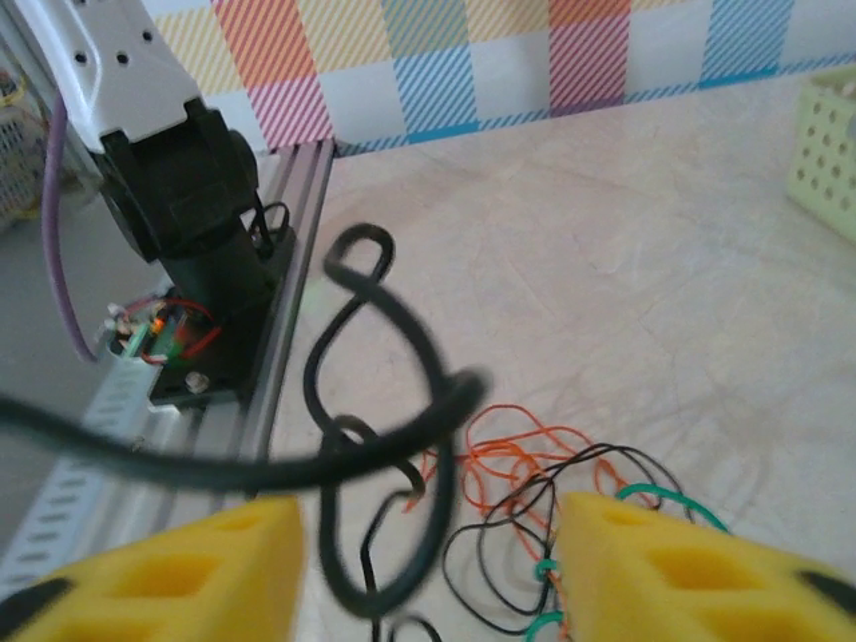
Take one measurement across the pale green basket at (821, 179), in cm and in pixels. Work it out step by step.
Physical size ≈ 9.5 cm
Opposite edges: (821, 74), (821, 220)
Size in pixels = 220 - 74 = 146 px
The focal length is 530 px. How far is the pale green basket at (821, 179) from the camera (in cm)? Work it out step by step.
Depth = focal length * physical size / size in pixels = 530 * 9.5 / 146 = 34.5 cm
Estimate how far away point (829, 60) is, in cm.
60.2
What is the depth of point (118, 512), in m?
0.283
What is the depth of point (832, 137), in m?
0.322
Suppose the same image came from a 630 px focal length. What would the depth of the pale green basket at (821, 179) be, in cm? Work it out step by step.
Depth = focal length * physical size / size in pixels = 630 * 9.5 / 146 = 41.0 cm
